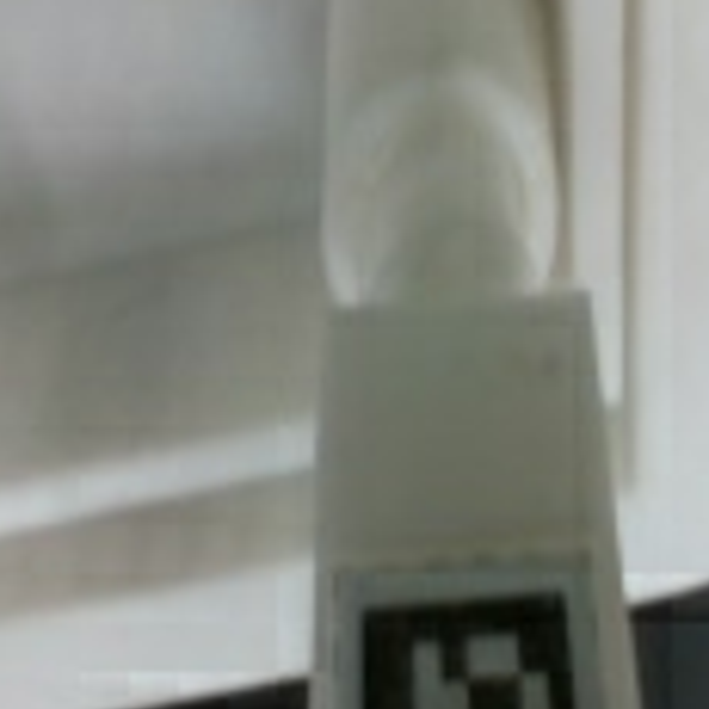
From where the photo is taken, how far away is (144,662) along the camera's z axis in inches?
7.32

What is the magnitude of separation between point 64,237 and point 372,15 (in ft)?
0.222

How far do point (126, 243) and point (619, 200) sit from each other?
88 millimetres

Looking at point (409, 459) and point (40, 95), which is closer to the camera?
point (409, 459)

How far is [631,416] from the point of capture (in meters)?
0.157

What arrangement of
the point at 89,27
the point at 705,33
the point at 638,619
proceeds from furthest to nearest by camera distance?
1. the point at 638,619
2. the point at 89,27
3. the point at 705,33

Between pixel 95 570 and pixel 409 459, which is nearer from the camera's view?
pixel 409 459

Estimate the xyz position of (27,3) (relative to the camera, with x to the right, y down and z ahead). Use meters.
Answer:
(-0.050, -0.031, 0.157)

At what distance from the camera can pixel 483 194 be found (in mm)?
109

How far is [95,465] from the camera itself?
0.536ft

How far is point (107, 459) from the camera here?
0.163 m

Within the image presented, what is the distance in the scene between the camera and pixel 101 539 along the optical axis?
0.178 m

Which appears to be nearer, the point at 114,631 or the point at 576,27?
the point at 576,27

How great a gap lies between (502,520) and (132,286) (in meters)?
0.105

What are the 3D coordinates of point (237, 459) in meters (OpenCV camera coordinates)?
(-0.019, 0.010, 0.162)

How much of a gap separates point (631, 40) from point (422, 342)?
0.052 metres

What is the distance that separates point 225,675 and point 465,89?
95 mm

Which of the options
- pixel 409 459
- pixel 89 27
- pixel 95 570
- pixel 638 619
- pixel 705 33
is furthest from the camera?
pixel 638 619

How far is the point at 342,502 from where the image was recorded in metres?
0.087

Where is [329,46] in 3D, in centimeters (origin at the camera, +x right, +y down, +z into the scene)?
(-0.4, -2.6, 14.6)

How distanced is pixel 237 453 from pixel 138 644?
1.45 inches

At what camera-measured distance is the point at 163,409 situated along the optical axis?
0.165 metres

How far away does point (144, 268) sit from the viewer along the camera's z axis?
177 mm
